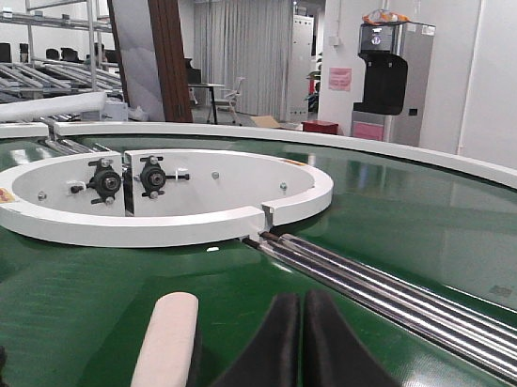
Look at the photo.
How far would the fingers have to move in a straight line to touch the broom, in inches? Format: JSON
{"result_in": 9.5}

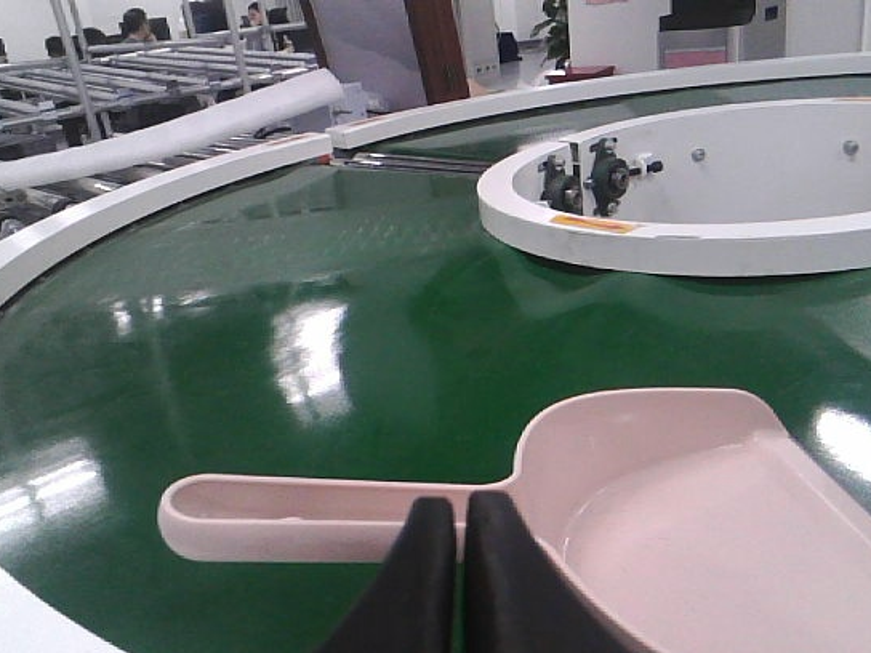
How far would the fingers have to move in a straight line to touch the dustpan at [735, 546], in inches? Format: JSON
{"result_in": 10.4}

